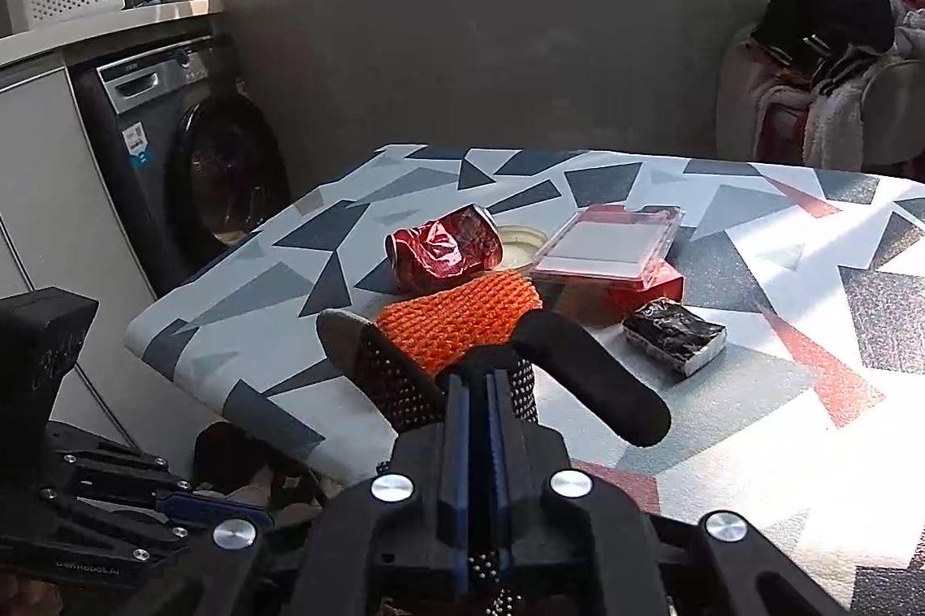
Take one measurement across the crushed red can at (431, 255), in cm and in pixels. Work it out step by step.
Real size: about 9.6 cm
Endpoints: (393, 269), (497, 233)
Size in pixels = sqrt((497 - 393)^2 + (269 - 233)^2) = 110 px
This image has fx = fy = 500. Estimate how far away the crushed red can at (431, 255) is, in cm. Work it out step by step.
Depth = focal length * real size / size in pixels = 500 * 9.6 / 110 = 43.6 cm
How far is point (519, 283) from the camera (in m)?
0.369
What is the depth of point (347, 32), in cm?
122.2
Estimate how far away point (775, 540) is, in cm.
19.0
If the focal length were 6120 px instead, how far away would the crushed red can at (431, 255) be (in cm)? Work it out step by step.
Depth = focal length * real size / size in pixels = 6120 * 9.6 / 110 = 534.1 cm
